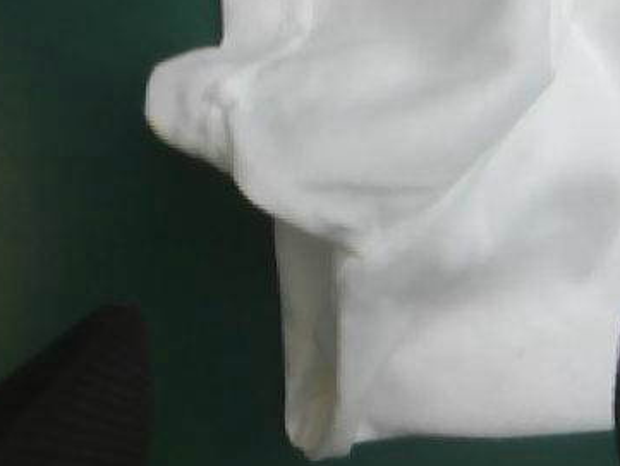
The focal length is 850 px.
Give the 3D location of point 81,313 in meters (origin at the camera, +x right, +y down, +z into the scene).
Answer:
(-0.053, 0.018, 0.207)

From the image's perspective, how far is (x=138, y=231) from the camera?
20.5 centimetres

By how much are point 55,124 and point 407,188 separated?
0.284 ft

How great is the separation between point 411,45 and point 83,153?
82 mm

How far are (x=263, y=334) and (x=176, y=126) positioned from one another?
59mm

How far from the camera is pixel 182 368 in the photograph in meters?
0.210

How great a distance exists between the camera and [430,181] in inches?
6.50

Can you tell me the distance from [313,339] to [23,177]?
0.250 ft

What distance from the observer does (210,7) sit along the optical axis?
19.8 centimetres

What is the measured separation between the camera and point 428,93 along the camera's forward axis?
0.163m

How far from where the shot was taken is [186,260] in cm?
20.6

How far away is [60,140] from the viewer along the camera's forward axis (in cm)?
20.1

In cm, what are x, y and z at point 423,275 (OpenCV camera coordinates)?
(2.3, 0.9, 17.4)

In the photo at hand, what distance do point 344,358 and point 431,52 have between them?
0.213ft

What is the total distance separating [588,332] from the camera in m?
0.206

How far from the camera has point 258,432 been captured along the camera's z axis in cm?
21.3

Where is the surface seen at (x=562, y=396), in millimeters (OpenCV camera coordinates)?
(61, 39, 207)

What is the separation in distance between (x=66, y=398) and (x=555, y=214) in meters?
0.125
